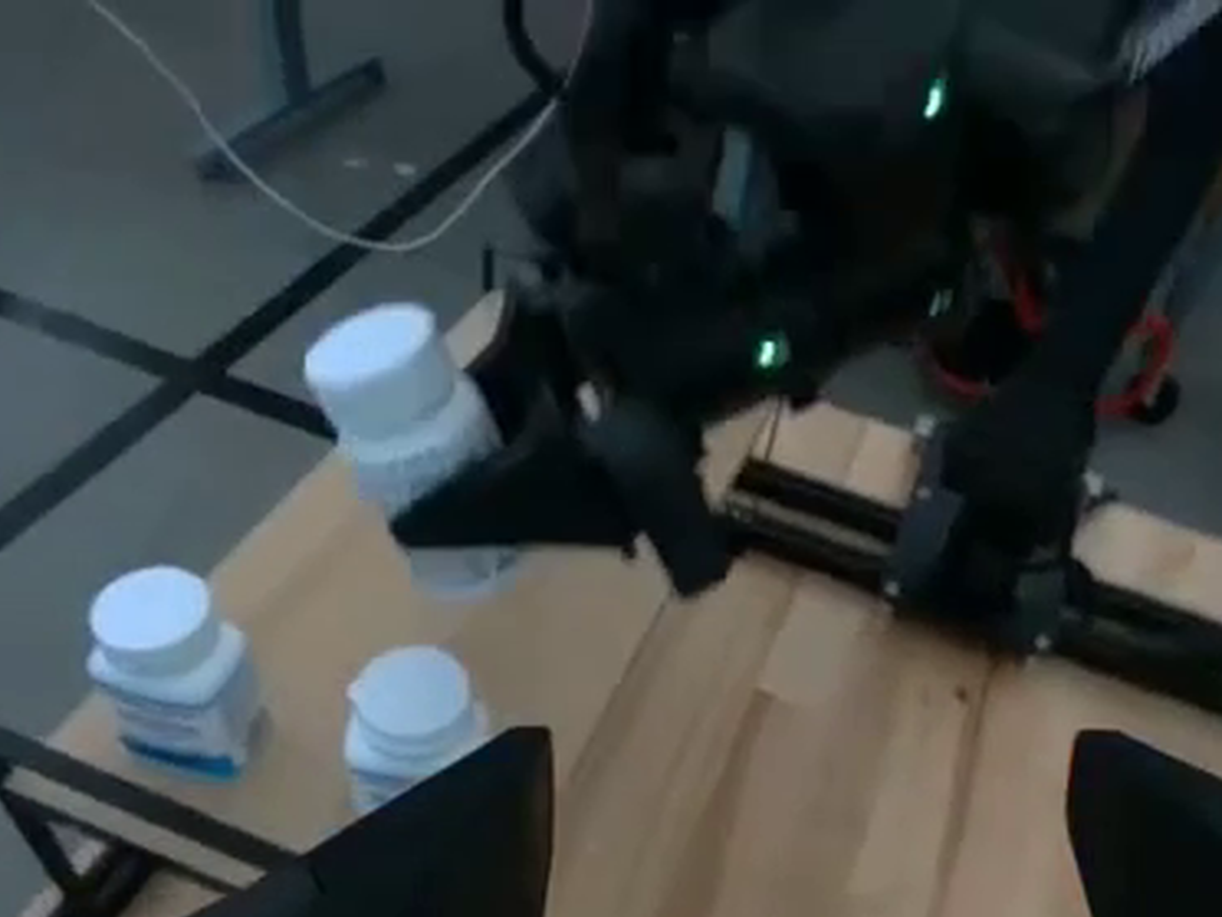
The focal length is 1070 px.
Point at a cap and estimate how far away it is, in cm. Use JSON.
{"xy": [379, 366], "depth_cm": 31.5}
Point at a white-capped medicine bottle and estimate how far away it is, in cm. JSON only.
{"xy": [415, 711], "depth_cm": 36.1}
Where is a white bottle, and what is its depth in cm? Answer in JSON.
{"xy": [169, 662], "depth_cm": 37.1}
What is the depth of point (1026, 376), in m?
0.629
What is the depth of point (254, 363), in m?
2.180
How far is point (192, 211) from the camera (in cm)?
250.6
